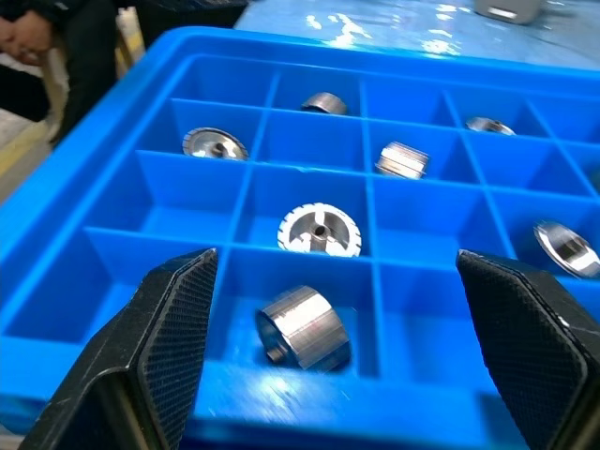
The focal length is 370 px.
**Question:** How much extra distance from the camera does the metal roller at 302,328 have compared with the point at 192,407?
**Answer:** The gap is 4.3 centimetres.

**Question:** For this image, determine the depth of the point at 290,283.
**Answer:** I'd estimate 15.2 centimetres.

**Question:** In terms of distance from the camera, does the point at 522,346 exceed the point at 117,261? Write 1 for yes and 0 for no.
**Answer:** 0

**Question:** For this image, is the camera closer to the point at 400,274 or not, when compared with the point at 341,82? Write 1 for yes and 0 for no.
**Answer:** 1

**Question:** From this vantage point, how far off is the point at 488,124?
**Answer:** Somewhere near 22.4 centimetres.

